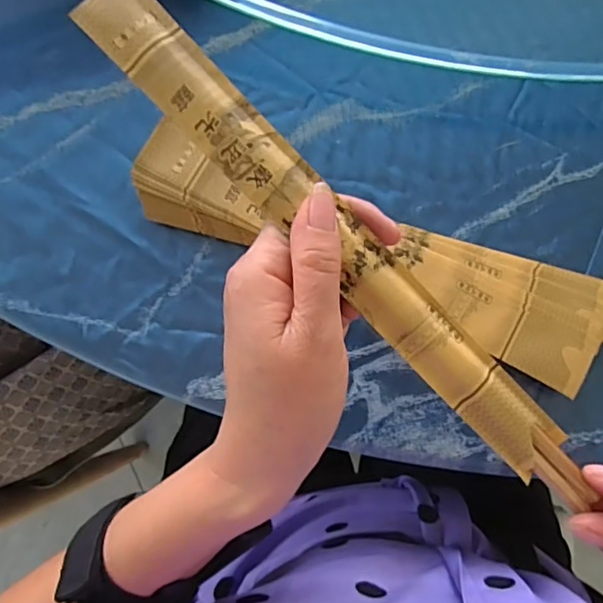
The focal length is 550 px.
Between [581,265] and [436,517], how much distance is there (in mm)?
206

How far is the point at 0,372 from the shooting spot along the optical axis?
529mm

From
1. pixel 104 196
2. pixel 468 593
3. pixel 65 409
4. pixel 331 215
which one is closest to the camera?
pixel 331 215

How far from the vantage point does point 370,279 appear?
224 mm

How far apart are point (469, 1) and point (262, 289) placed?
9.90 inches

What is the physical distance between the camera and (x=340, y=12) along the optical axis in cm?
33.6

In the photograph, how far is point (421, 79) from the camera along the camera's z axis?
331 mm

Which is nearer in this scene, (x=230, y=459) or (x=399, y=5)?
(x=230, y=459)

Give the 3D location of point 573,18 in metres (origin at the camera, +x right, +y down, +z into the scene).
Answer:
(0.174, -0.181, 0.337)

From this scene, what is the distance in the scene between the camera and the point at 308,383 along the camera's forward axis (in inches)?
8.17

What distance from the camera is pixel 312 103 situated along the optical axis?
0.33 meters

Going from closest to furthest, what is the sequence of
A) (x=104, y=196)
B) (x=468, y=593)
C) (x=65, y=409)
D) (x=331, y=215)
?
(x=331, y=215), (x=468, y=593), (x=104, y=196), (x=65, y=409)

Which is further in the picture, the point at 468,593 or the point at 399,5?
the point at 399,5

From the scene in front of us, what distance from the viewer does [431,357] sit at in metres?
0.23

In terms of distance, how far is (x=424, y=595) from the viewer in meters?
0.28

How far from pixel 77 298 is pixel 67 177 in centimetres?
7.0

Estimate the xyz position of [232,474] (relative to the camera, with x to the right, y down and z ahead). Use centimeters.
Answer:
(-2.7, 6.9, 22.3)

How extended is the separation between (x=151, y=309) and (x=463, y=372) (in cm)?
17.4

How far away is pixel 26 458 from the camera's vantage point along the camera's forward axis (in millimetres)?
545

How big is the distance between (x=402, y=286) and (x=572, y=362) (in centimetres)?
12.5

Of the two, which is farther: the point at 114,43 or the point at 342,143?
the point at 342,143

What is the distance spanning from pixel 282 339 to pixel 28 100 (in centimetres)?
23.3

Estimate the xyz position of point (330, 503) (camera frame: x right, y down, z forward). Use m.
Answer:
(0.023, 0.157, 0.432)
